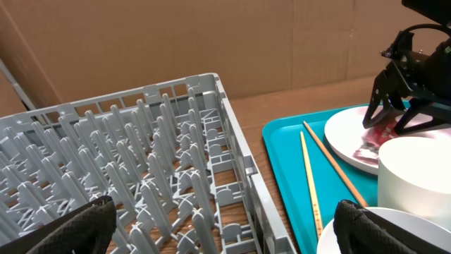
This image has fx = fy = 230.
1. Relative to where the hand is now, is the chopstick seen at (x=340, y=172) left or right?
The chopstick seen at (x=340, y=172)? right.
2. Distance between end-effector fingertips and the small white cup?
The small white cup is 189 mm away.
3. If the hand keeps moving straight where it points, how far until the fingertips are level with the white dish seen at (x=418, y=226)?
68 mm along the approach axis.
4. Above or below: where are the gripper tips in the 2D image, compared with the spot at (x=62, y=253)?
The gripper tips appear above the spot at (x=62, y=253) in the 2D image.
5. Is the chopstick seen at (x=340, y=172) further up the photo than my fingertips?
Yes.
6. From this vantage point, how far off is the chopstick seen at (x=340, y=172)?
Roughly 320 mm.
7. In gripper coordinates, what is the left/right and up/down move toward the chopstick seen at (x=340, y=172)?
Aligning the claw with the chopstick seen at (x=340, y=172) in the gripper frame takes 161 mm to the right and 125 mm down.
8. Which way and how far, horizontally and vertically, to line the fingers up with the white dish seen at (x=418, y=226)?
Roughly 167 mm to the right and 90 mm down.
